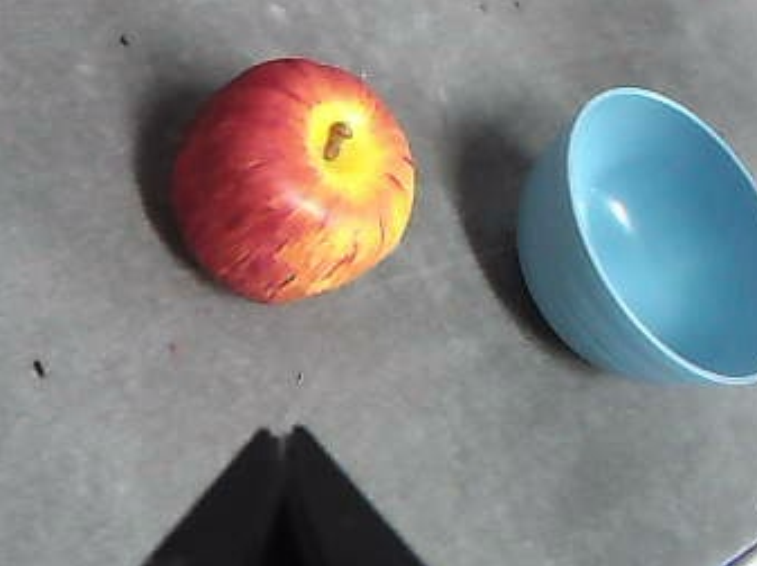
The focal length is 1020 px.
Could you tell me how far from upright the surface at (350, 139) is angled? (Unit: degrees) 86
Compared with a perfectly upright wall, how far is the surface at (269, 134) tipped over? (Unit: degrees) 65
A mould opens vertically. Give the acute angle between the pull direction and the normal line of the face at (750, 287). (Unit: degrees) 76
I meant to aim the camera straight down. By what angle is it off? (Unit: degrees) 42
